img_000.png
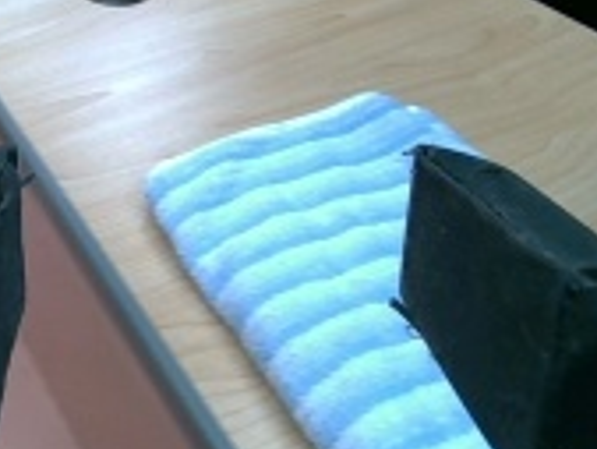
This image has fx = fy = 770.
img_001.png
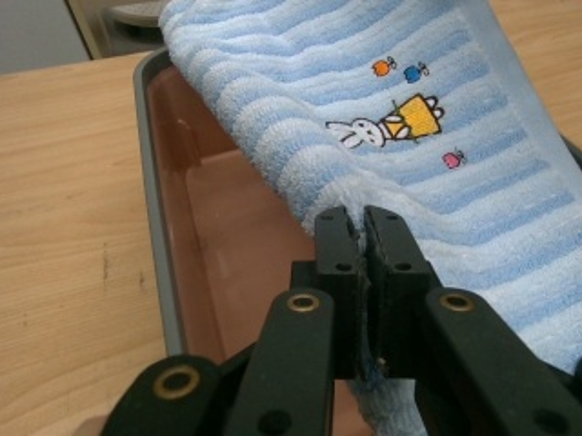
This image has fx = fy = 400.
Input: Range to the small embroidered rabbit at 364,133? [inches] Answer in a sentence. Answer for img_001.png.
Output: From where the picture was taken, the small embroidered rabbit at 364,133 is about 7.3 inches away.
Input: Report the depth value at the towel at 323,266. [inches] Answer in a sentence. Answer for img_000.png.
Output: The towel at 323,266 appears at a camera distance of 12.4 inches.
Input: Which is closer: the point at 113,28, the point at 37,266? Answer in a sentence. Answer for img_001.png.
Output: Between the point at 37,266 and the point at 113,28, the nearer to the camera turns out to be the point at 37,266.
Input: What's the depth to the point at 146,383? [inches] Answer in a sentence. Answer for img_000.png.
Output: The scene depth at the point at 146,383 is 7.5 inches.
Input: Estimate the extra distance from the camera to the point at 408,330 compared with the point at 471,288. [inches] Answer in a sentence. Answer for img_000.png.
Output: With the point at 471,288 set to zero depth, the point at 408,330 sits at 8.3 inches.
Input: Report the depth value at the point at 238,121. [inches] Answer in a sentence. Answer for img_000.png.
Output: The camera's distance to the point at 238,121 comes out to 15.8 inches.
